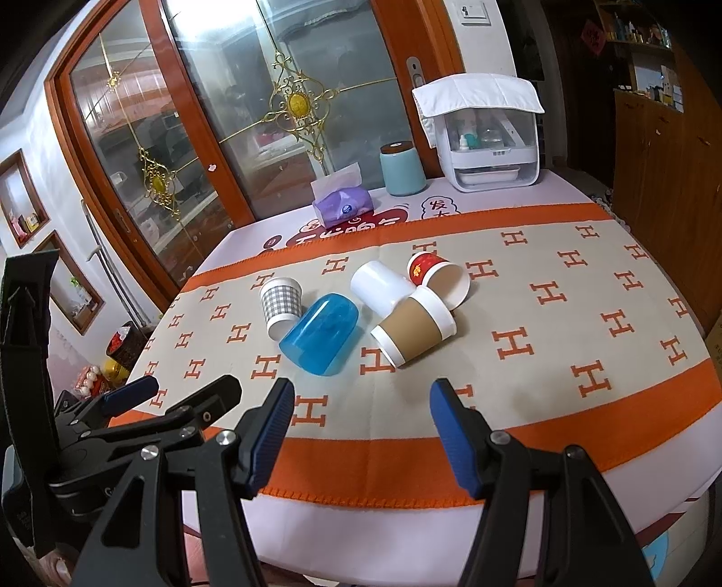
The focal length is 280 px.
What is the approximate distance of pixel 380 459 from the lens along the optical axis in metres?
0.256

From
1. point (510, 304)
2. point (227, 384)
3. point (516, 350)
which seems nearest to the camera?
point (227, 384)

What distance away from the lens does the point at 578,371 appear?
0.798ft

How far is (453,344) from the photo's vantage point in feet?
1.085

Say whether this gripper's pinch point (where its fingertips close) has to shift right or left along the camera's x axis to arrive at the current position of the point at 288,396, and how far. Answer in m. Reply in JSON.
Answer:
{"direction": "left", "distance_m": 0.033}

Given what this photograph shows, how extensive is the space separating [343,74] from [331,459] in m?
0.874

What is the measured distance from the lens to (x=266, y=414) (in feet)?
0.300

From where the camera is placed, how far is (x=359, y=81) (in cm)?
57.7

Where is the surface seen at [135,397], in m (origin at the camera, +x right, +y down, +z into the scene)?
(-0.178, 0.068, 0.155)

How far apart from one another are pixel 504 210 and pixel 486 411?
17.59 inches

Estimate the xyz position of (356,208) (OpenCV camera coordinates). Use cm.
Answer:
(-1.3, -25.0, 64.6)

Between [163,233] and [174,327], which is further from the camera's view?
[163,233]

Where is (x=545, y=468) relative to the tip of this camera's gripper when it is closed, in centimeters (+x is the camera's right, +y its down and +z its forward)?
(5.7, 1.3, -6.7)

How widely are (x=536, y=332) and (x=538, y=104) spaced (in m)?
0.537

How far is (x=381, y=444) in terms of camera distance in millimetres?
268

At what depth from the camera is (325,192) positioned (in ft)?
2.034

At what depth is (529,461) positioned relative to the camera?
0.206ft

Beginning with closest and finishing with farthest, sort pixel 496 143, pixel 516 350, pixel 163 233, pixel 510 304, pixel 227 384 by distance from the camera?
pixel 227 384 → pixel 516 350 → pixel 510 304 → pixel 496 143 → pixel 163 233

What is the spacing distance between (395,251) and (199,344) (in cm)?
42.9

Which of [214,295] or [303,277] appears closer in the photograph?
[303,277]

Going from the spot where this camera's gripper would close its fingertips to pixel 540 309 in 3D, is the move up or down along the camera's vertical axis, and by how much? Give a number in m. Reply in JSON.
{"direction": "up", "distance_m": 0.038}

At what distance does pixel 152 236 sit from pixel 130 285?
0.339 m

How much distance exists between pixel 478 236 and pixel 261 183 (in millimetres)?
723

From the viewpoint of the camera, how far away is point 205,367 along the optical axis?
43.1 centimetres

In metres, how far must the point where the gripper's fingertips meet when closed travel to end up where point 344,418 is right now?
0.195

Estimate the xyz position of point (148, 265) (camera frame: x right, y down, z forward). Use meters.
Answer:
(-1.102, -0.234, 1.103)

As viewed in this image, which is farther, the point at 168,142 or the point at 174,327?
the point at 168,142
